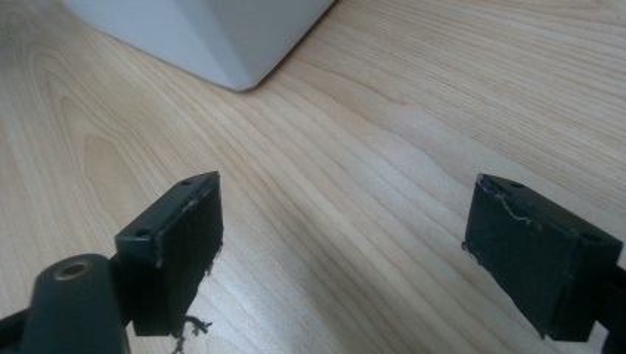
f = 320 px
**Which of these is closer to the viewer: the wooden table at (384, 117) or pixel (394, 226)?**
Pixel (394, 226).

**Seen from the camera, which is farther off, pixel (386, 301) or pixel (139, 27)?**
Pixel (139, 27).

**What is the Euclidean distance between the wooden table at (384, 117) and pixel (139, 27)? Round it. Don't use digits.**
Fifteen centimetres.

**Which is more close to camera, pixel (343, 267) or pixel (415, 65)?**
Pixel (343, 267).

